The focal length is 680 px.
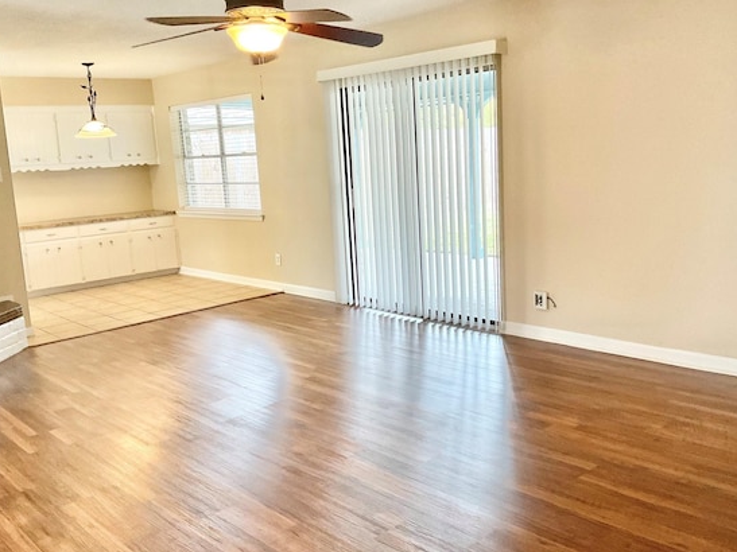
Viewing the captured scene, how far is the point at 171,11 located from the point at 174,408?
2643 millimetres

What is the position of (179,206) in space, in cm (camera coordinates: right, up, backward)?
(-232, 85, -838)

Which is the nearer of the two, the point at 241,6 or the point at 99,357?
the point at 241,6

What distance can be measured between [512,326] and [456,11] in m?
2.35

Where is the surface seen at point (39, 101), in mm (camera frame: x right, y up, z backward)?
(-3672, 1949, -7604)

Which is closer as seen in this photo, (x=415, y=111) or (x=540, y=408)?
(x=540, y=408)

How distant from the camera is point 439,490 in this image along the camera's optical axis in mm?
2765

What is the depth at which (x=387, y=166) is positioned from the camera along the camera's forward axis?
563 cm

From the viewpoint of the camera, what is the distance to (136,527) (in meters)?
2.61

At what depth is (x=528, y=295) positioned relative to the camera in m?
4.89

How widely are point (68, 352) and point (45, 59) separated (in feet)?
9.65

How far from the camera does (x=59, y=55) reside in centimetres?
621

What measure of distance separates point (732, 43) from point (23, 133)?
22.8 ft

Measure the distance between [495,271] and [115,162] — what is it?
528 centimetres

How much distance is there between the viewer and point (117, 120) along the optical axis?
26.8 feet

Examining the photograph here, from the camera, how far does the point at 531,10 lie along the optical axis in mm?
4522

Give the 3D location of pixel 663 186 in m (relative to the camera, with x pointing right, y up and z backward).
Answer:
(1.76, 0.54, -4.05)

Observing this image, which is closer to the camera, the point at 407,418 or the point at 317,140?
the point at 407,418

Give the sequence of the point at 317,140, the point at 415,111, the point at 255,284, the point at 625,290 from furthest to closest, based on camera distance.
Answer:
the point at 255,284 > the point at 317,140 > the point at 415,111 > the point at 625,290

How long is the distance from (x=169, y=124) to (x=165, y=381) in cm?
475

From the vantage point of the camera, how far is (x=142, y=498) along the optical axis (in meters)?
2.84

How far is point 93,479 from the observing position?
3.05 meters

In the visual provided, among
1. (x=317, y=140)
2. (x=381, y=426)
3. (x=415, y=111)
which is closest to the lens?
(x=381, y=426)
